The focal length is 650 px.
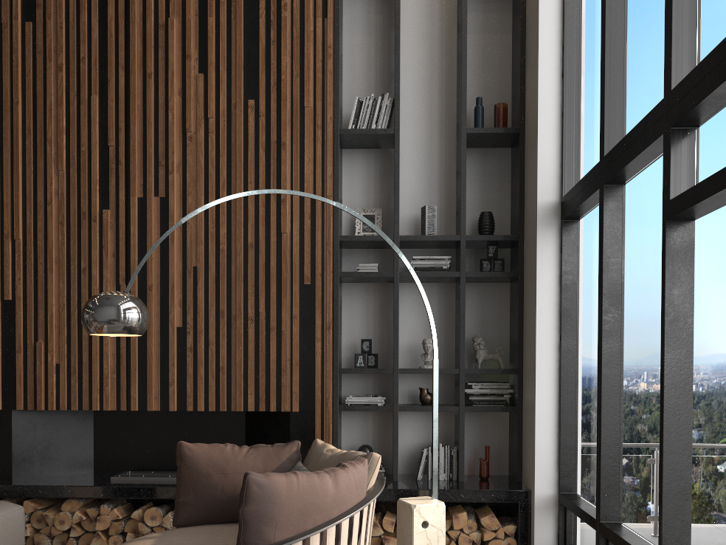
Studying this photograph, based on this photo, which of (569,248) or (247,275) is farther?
(247,275)

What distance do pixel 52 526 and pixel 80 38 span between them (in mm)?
3665

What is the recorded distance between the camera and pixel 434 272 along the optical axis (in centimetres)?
503

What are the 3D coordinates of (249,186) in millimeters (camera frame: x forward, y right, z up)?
(5015, -848, 629)

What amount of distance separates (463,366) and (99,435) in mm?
3054

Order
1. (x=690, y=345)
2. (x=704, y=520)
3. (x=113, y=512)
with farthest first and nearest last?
(x=704, y=520) → (x=113, y=512) → (x=690, y=345)

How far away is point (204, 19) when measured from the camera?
523 centimetres

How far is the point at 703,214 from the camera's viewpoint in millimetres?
2767

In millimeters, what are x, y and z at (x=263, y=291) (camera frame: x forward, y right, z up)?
(4891, -744, -145)

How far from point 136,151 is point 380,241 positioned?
195cm

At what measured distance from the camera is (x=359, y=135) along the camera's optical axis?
524cm

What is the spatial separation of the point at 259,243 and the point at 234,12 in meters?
1.73

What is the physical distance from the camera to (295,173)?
5002 mm

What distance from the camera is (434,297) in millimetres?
5338

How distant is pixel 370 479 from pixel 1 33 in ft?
14.7

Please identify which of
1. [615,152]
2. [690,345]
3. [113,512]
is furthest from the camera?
[113,512]

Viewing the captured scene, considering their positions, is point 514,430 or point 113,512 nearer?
point 113,512

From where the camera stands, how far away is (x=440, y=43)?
5646 millimetres

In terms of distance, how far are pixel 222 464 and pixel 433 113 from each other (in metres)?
3.36

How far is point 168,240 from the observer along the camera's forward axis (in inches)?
197

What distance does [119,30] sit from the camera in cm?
521

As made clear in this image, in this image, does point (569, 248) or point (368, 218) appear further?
point (368, 218)

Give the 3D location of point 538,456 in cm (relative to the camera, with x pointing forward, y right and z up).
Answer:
(438, 124, -128)
